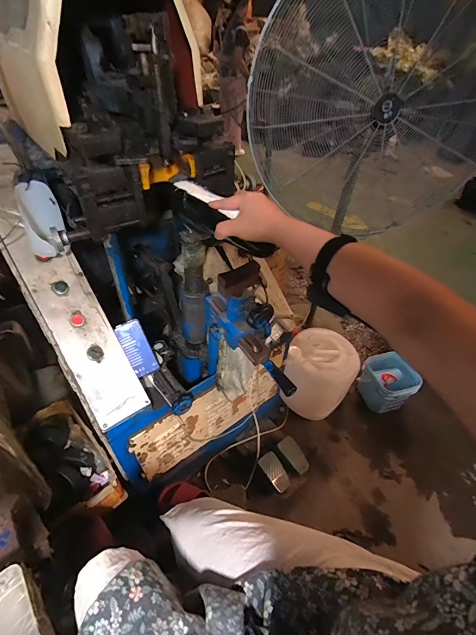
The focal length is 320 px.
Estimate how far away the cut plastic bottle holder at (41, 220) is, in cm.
73.6
